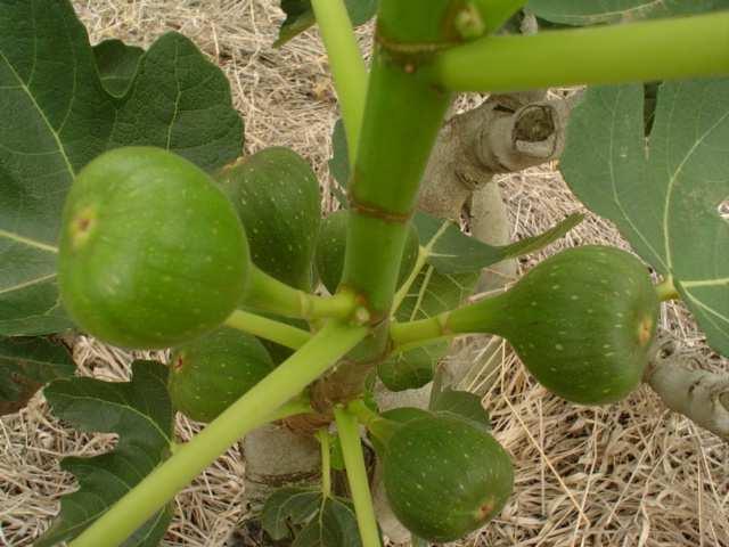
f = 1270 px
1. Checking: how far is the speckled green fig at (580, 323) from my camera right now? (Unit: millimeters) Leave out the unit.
337
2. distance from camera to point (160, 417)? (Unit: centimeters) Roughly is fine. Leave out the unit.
47
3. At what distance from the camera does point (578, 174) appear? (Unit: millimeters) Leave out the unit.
376
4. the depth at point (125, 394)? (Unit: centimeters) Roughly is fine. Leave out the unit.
47
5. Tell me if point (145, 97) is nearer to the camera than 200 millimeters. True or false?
false
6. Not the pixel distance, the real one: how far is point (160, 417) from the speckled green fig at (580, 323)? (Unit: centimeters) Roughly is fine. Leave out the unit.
19
